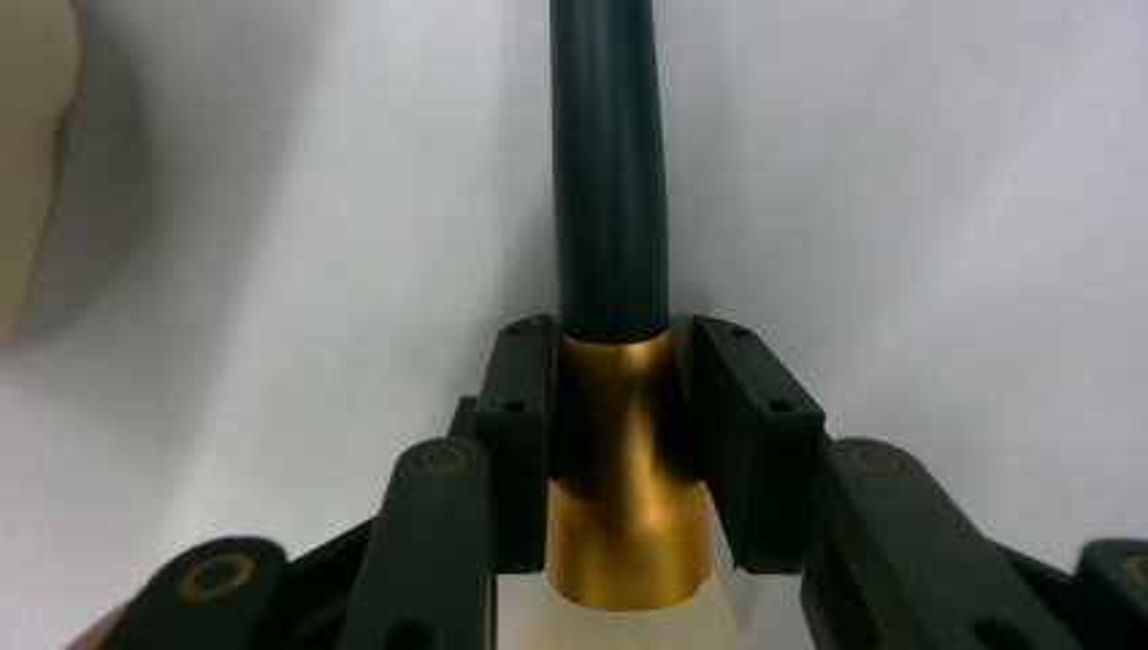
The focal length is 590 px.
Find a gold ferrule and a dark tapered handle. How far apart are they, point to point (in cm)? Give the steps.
Gold ferrule: pixel (626, 532), depth ≈ 7.9 cm
Dark tapered handle: pixel (607, 120), depth ≈ 7.4 cm
Gap across the image ≈ 5.4 cm
Depth gap = 7.9 - 7.4 = 0.5 cm
Distance = sqrt(gap across the image^2 + depth gap^2) = sqrt(5.4^2 + 0.5^2) = 5.4 cm
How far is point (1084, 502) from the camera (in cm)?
11.9
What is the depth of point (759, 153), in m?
0.10
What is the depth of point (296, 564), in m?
0.06
